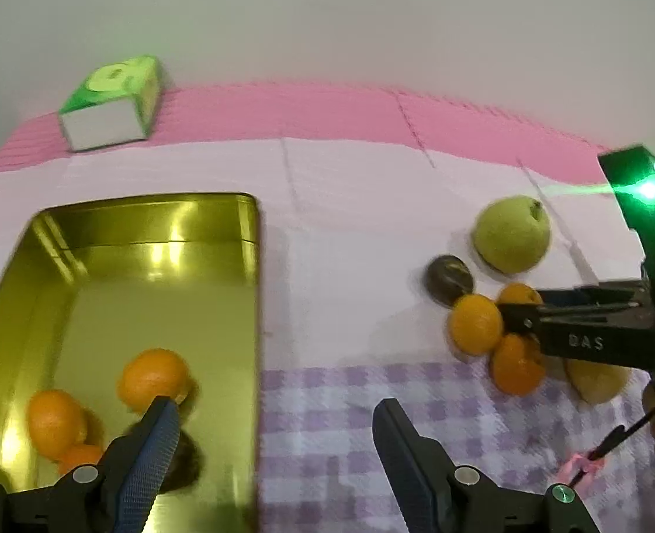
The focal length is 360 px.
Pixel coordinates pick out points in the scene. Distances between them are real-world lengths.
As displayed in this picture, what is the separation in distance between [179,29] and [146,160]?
0.199 metres

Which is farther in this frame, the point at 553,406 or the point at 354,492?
the point at 553,406

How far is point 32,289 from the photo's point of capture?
0.195 metres

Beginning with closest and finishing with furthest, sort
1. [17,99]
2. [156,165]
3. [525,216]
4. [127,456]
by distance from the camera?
[127,456] → [525,216] → [156,165] → [17,99]

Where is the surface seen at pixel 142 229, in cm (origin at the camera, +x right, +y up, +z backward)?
(-13.3, 3.0, -23.7)

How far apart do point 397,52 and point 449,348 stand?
392 mm

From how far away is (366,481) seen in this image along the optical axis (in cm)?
17.1

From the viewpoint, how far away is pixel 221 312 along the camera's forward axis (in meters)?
0.224

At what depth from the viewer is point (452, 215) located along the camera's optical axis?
31.7 centimetres

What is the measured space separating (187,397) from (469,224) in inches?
10.71

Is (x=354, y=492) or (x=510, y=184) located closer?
(x=354, y=492)

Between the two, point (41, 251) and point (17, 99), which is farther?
point (17, 99)

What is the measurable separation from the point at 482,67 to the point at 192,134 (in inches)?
16.19

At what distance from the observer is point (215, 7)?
343 millimetres

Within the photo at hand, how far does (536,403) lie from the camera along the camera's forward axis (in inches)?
8.31

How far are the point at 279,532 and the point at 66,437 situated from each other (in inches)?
4.92

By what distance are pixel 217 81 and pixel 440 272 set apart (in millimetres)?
382

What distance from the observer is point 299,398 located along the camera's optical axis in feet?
0.644

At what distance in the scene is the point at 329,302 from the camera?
0.240 meters

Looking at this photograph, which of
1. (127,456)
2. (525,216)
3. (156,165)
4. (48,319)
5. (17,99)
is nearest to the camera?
(127,456)

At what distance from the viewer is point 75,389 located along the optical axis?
6.82 inches

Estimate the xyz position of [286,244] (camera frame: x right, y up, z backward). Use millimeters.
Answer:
(-30, 17, -267)

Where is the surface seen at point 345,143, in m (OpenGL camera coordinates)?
(0.022, 0.129, -0.364)
